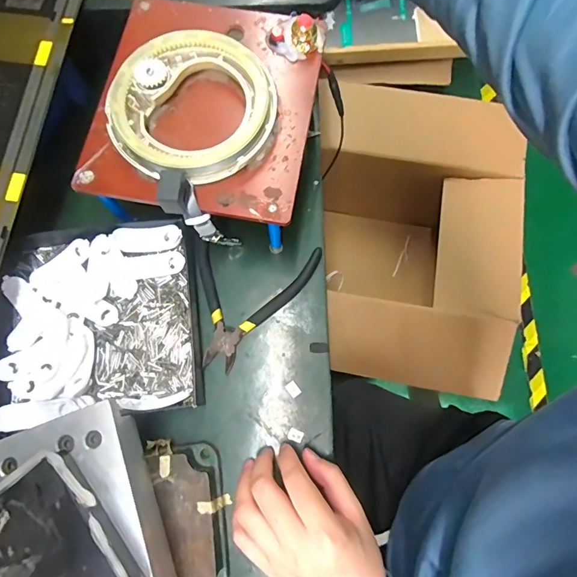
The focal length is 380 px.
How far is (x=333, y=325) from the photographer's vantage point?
80.5cm

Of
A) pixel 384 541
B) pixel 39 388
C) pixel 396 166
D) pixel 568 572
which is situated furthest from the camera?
pixel 396 166

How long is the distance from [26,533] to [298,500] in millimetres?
173

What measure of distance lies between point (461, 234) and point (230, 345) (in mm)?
701

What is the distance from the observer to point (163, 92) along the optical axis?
12.50 inches

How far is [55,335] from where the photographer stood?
1.155 feet

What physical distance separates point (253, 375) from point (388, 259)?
91.2 centimetres

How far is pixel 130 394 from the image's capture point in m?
0.346

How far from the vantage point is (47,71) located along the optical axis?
34.7 cm

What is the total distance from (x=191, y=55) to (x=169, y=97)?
42mm

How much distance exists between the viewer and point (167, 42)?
320 millimetres

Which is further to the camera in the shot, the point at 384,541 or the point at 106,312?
the point at 384,541

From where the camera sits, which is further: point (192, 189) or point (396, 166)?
point (396, 166)

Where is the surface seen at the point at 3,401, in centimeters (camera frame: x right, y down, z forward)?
(-24.3, 9.6, 32.7)

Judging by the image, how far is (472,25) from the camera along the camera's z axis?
0.896 ft

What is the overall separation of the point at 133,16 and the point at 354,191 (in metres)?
0.796

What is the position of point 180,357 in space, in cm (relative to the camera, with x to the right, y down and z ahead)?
(-10.0, 6.4, 35.6)

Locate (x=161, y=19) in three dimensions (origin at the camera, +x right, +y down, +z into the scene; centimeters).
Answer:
(-11.6, -24.6, 35.1)

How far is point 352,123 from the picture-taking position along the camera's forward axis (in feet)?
3.073

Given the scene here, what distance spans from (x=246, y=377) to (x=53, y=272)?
210 mm

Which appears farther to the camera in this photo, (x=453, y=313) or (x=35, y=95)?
(x=453, y=313)

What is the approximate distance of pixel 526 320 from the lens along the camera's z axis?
1.125 m

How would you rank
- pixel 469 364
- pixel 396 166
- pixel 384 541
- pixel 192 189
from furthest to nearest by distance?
pixel 396 166, pixel 469 364, pixel 384 541, pixel 192 189
